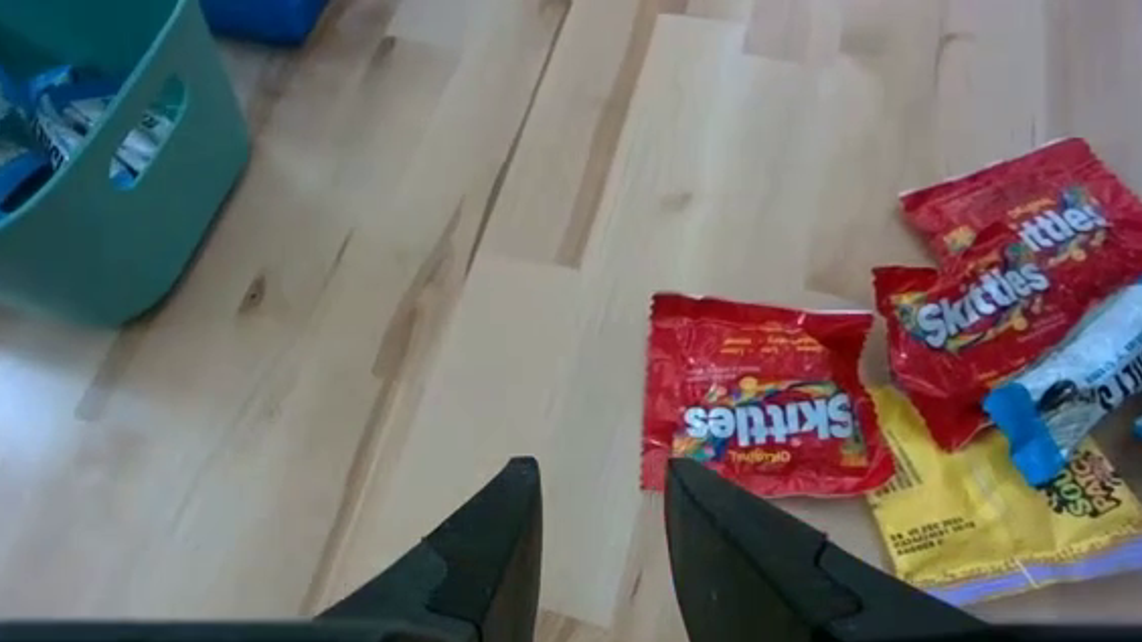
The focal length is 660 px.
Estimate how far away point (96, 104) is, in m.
0.290
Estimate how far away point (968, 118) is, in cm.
28.4
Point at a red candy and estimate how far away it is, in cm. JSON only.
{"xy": [1045, 233], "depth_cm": 24.9}
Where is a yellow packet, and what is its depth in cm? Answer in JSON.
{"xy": [991, 537], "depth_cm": 20.3}
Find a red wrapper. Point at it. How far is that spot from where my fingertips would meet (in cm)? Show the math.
Where the fingertips would meet: at (605, 485), depth ~ 11.0 cm
Red wrapper: at (762, 412), depth ~ 22.1 cm
Ahead = object depth - fingertip depth = 22.1 - 11.0 = 11.1 cm
Right of the fingertips ~ 6.3 cm
Down from the fingertips ~ -0.5 cm
Straight-line distance = sqrt(ahead**2 + right**2 + down**2) = sqrt(11.1**2 + 6.3**2 + (-0.5)**2) = 12.8 cm
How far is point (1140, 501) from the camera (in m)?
0.215
